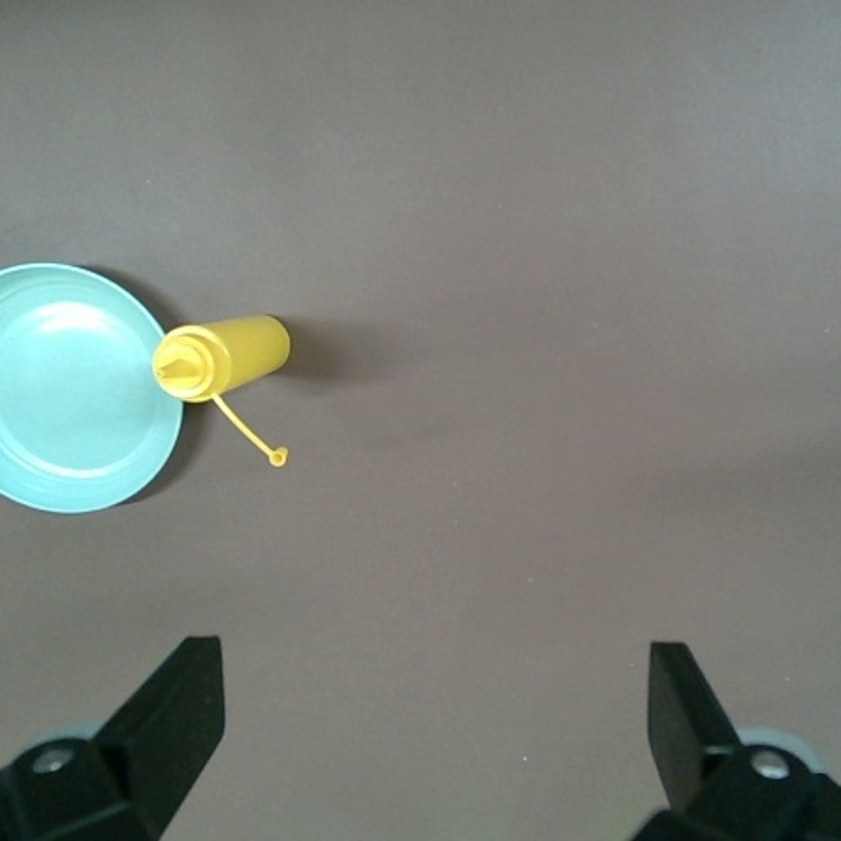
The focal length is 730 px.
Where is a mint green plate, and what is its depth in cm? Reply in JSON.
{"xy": [53, 409], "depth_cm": 58.8}
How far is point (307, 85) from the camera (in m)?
0.547
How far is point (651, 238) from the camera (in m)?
0.564
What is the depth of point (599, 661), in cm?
62.7
